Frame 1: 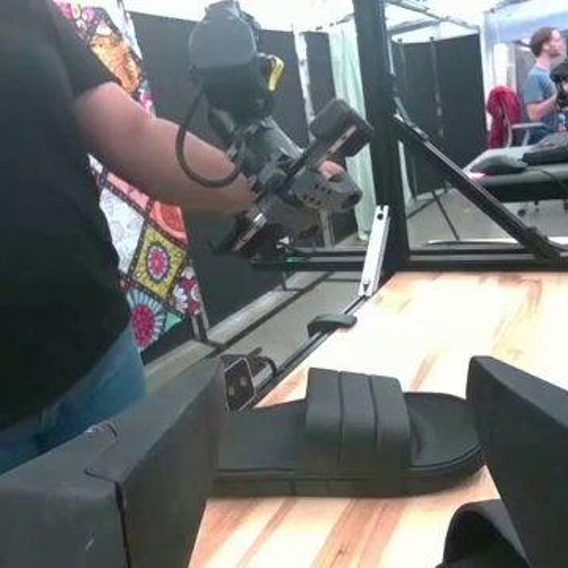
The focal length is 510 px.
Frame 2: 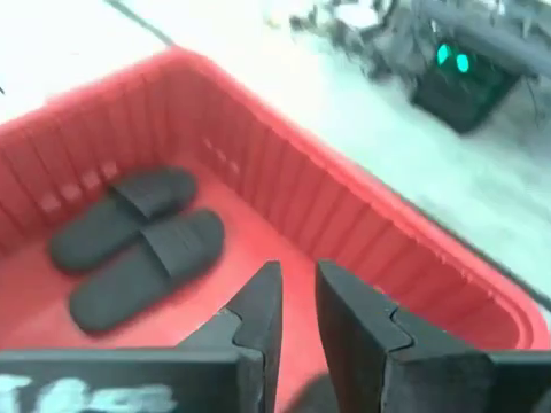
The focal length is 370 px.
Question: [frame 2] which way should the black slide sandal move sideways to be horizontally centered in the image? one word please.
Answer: right

